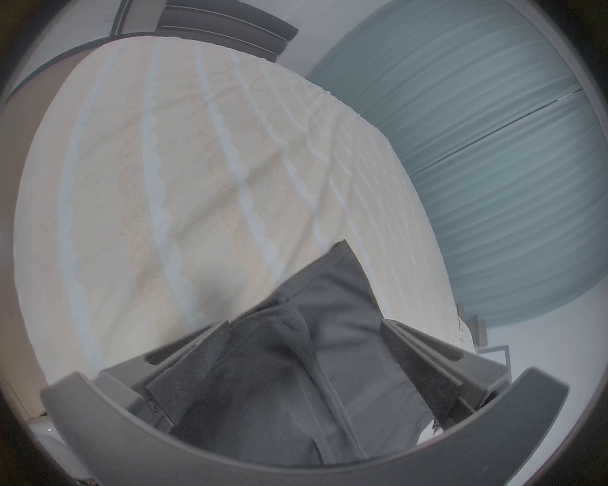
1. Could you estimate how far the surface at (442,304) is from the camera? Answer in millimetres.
580mm
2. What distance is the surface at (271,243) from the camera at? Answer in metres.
0.152m
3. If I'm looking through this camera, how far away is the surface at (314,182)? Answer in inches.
8.6in
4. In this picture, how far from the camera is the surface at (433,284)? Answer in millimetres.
530mm
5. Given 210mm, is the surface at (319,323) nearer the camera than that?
yes
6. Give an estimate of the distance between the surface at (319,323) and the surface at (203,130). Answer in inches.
9.0in
